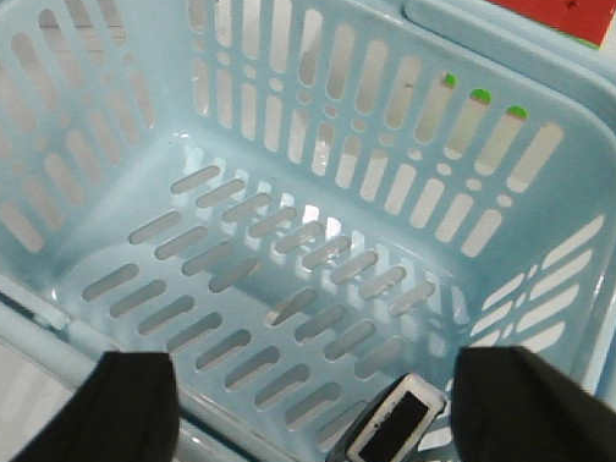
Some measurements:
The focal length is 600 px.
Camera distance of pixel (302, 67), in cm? 35.8 centimetres
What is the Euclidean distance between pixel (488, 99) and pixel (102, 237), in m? 0.260 metres
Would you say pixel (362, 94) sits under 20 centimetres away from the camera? no
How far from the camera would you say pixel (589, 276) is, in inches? 9.7 inches
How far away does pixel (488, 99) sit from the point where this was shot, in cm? 30.8 centimetres
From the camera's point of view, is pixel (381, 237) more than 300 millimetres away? yes
